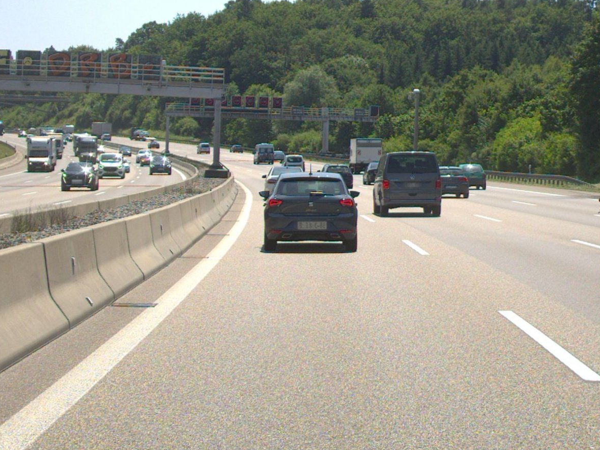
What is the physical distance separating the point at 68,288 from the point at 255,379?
4418mm

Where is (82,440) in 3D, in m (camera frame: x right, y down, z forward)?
(-1.20, 1.18, 9.74)

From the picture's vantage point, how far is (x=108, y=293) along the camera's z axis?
726 inches

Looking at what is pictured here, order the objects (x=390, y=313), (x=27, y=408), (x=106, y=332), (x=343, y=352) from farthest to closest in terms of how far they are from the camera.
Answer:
(x=390, y=313) → (x=106, y=332) → (x=343, y=352) → (x=27, y=408)

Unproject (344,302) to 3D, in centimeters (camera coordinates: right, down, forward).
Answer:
(48, 84, 1910)

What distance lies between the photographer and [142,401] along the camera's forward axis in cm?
1133

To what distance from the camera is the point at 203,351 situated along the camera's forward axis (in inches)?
568

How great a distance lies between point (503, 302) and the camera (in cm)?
1913

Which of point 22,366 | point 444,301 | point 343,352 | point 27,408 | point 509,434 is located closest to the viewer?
point 509,434

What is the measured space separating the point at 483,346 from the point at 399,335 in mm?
1131

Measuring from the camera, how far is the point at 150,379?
12.6 meters

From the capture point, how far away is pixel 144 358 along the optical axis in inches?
544

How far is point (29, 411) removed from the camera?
35.4 ft

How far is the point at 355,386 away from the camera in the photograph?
12075mm

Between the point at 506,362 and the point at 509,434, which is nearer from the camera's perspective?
the point at 509,434

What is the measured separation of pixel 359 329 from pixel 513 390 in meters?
4.50

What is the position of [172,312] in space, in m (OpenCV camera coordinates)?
(-1.30, 0.88, 18.01)

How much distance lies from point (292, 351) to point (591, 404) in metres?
3.86

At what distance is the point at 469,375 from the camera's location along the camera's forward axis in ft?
41.4

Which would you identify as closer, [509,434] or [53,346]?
[509,434]

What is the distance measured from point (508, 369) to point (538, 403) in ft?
5.90

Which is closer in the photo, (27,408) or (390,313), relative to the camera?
(27,408)

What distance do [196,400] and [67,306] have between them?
15.8 ft
